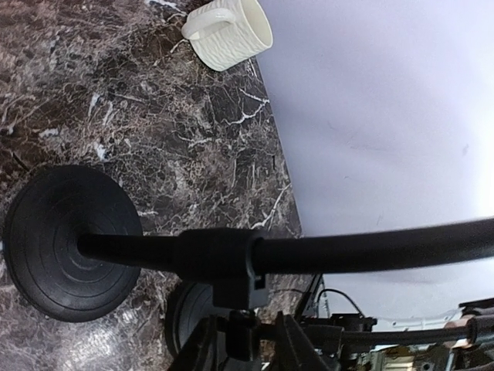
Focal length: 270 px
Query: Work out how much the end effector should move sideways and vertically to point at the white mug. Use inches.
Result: 0.8 inches to the left and 5.7 inches up
